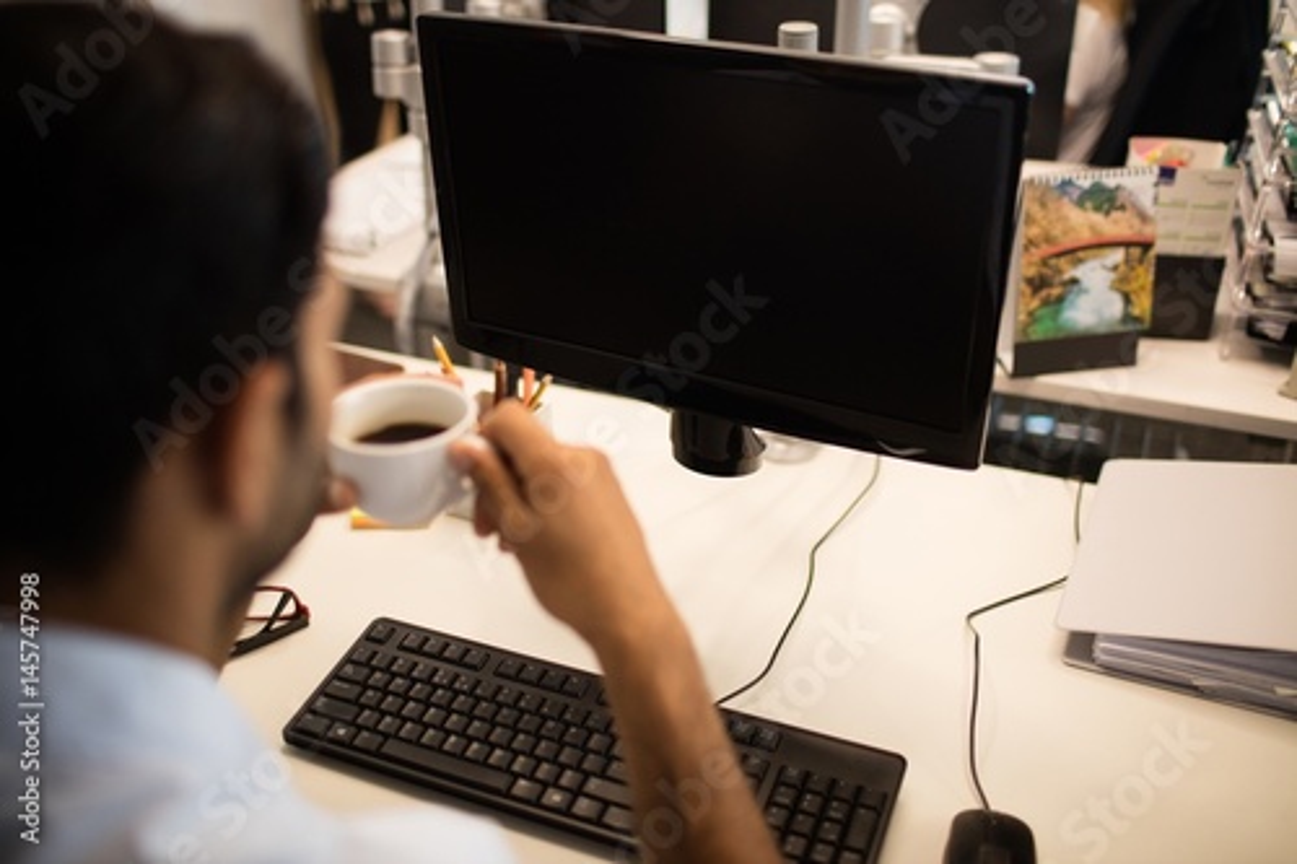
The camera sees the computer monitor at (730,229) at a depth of 4.7 feet.
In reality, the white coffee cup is 0.3 feet wide.
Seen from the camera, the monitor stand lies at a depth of 5.2 feet.
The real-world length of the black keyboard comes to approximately 1.4 feet.
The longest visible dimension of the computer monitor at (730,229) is 1.4 feet.
